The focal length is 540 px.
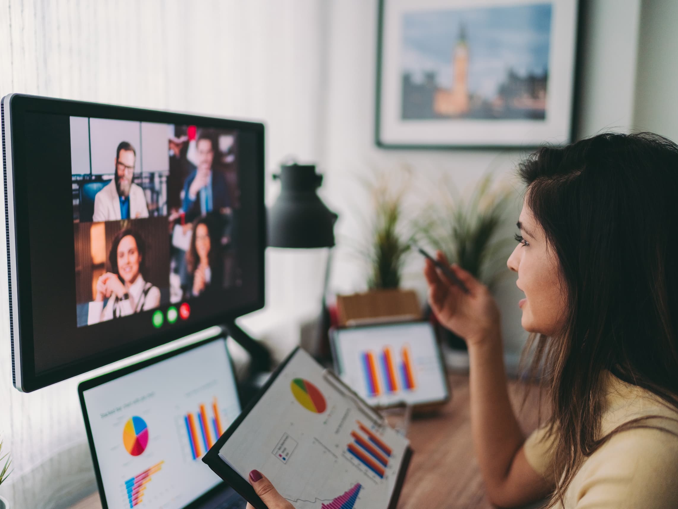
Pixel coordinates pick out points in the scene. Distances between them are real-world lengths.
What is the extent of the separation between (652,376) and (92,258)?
0.87m

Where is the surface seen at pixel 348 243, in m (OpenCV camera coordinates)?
(0.04, -0.05, 2.28)

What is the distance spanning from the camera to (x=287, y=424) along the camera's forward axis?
3.07 ft

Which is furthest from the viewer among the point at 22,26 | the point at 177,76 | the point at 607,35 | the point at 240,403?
the point at 607,35

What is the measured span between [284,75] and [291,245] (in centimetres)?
94

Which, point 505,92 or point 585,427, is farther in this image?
point 505,92

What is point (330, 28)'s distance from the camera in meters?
2.21

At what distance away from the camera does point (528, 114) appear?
194 cm

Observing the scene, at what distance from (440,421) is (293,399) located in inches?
26.6

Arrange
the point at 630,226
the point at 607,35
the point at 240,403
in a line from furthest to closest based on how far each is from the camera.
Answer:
1. the point at 607,35
2. the point at 240,403
3. the point at 630,226

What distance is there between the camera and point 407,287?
2.18 metres

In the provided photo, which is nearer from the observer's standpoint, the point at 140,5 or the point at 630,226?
the point at 630,226

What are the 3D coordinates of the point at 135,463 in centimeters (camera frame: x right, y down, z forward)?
(-34, 35, 88)

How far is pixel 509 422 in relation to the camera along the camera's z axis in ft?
4.00

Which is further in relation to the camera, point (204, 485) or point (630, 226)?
point (204, 485)

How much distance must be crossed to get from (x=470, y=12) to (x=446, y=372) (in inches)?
51.0

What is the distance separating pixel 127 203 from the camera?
2.88 feet

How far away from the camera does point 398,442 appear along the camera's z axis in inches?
43.9

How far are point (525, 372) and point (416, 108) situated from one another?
1060 mm

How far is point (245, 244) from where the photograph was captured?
1.18 metres

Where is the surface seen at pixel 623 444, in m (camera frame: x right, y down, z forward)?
(0.39, 0.26, 0.74)

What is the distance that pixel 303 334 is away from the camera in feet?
5.83

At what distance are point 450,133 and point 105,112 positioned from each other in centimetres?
149
